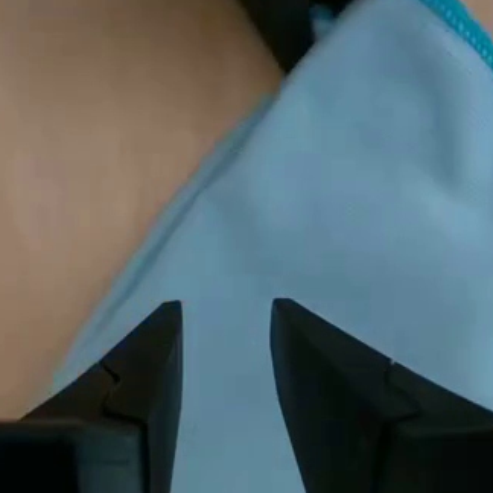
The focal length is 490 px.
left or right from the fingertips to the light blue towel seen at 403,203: right
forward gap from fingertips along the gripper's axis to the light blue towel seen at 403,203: 46 mm
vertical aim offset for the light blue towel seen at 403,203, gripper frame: up: 13 mm
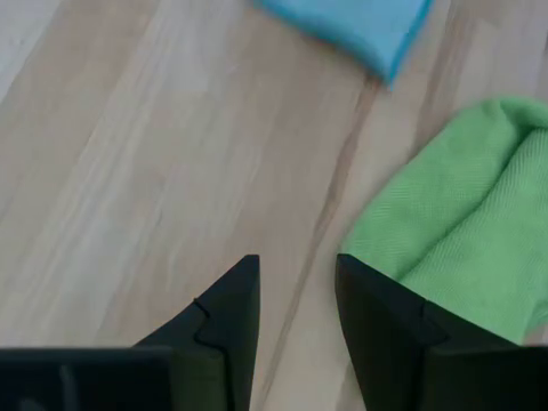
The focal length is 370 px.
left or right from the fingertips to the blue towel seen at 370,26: right
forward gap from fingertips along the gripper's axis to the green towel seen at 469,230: 114 mm
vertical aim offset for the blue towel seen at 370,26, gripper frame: up: 88 mm
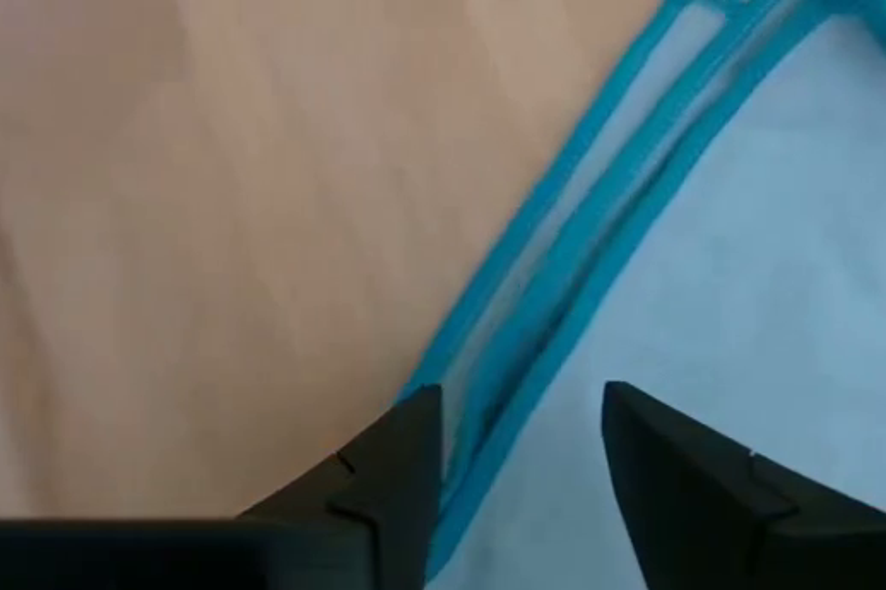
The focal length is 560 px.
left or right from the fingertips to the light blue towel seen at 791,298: right
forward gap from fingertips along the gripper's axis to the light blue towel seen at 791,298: 46 mm
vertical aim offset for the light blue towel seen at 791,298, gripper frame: up: 6 mm
